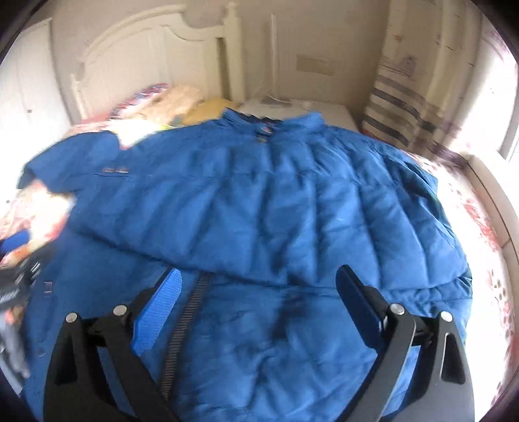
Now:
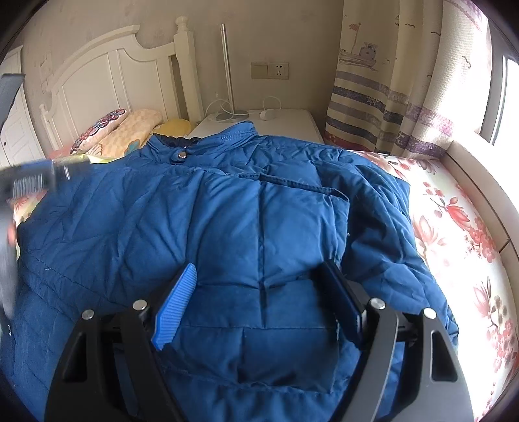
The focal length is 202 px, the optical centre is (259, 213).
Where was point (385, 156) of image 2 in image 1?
[419, 157]
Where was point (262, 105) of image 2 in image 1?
[304, 96]
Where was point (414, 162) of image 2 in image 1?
[441, 166]
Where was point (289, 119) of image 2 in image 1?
[329, 113]
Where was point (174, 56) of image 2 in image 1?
[221, 38]
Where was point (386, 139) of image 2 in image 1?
[417, 143]
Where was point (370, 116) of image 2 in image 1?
[405, 120]
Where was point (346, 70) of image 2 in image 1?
[388, 76]
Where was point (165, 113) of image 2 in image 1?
[208, 92]
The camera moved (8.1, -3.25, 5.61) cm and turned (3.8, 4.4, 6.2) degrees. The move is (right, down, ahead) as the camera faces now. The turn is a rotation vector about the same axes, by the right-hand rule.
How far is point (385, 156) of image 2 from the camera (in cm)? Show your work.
Same point in image 1: (419, 157)
Lens distortion: too large to triangulate
Estimated depth: about 27.6 cm
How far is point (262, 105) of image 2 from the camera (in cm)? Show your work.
Same point in image 1: (304, 96)
Lens distortion: too large to triangulate
Estimated depth: about 89.3 cm
